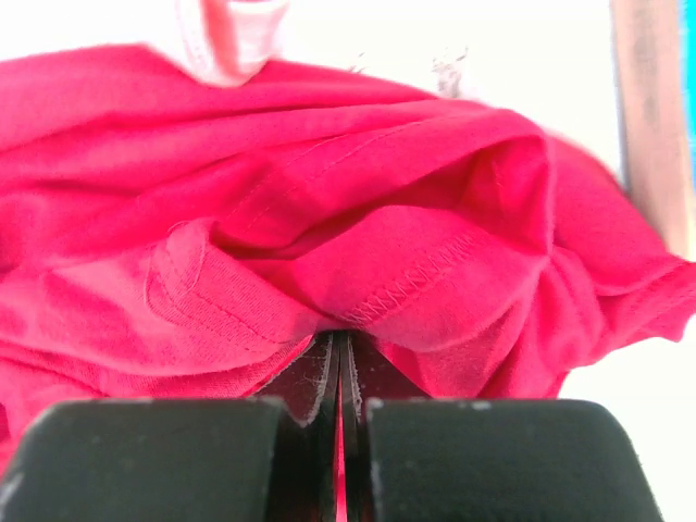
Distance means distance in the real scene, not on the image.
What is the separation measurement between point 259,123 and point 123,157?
0.039m

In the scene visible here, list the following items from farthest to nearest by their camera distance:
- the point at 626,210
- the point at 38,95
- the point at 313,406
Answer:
the point at 626,210
the point at 38,95
the point at 313,406

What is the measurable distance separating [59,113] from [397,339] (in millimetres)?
110

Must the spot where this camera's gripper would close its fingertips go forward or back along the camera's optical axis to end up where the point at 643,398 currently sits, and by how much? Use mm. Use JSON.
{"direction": "forward", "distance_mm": 38}

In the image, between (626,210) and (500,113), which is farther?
(626,210)

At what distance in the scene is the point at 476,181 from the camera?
124mm

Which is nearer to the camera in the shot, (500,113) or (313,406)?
(313,406)

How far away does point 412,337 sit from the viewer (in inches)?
4.70

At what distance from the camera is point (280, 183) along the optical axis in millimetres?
119

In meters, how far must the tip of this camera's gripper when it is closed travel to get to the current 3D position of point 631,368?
0.129

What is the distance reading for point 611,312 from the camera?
0.140 meters

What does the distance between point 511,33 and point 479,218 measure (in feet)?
0.184

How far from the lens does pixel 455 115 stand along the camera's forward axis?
4.67 inches

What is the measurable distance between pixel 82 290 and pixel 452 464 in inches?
5.03

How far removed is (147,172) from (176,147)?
1.1 centimetres

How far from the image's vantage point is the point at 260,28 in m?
0.112

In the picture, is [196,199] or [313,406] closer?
[313,406]

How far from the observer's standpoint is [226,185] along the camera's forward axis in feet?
0.397

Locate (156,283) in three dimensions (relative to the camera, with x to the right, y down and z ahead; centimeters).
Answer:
(-5.4, 0.6, 12.1)

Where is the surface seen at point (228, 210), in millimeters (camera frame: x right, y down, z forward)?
(-34, -15, 123)

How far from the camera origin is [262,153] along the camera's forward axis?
0.121 metres

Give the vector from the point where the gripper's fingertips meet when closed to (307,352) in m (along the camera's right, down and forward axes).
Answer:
(-0.008, 0.002, -0.043)

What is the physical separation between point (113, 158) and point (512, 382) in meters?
0.138

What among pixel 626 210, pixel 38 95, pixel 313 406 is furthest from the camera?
pixel 626 210

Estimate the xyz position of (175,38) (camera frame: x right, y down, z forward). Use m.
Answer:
(-0.043, -0.056, 0.106)

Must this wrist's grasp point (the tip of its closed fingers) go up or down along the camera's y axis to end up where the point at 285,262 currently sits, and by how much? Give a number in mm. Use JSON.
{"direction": "up", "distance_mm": 21}

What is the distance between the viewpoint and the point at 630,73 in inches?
5.07
